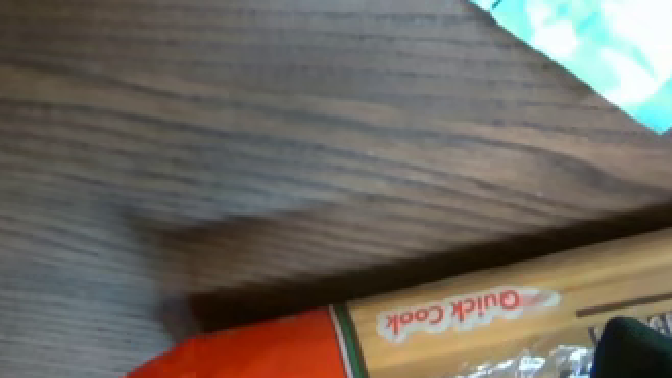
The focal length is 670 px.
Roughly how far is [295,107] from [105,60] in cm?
5.8

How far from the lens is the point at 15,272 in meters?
0.21

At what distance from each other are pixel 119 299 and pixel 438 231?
0.11 metres

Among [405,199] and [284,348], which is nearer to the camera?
[284,348]

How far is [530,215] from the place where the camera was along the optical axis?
0.23m

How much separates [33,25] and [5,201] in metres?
0.06

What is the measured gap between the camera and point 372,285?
230mm

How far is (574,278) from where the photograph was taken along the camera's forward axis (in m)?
0.21

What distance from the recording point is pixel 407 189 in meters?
0.22

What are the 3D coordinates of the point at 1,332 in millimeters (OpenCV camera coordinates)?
(-115, 50, 219)

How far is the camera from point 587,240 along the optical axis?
233 mm

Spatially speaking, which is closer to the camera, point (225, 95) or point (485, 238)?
point (225, 95)

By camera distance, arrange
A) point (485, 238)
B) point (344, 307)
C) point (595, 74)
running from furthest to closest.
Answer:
point (485, 238), point (344, 307), point (595, 74)

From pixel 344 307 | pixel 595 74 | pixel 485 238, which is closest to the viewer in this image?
pixel 595 74

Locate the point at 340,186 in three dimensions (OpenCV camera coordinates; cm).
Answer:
(0.1, -0.1, 21.3)

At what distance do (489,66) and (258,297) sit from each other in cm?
10.4

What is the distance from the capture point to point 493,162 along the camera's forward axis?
0.22 metres

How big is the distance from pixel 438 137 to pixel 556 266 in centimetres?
5.1

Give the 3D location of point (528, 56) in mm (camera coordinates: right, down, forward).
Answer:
(56, -40, 204)

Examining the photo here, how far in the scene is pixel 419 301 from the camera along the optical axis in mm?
204

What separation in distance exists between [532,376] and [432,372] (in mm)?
27

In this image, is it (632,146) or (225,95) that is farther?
(632,146)

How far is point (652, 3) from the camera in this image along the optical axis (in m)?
0.17
